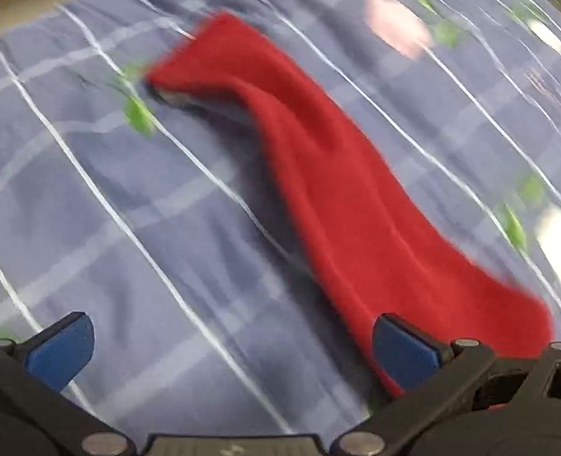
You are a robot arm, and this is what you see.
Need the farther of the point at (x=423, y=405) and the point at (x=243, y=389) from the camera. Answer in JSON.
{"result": "point at (x=243, y=389)"}
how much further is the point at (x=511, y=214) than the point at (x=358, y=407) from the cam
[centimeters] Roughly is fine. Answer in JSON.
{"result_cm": 8}
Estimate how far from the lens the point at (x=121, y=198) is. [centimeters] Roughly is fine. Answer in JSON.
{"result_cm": 23}
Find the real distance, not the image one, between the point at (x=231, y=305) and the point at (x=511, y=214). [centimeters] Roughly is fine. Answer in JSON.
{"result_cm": 21}
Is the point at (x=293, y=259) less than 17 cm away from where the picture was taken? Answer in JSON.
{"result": false}
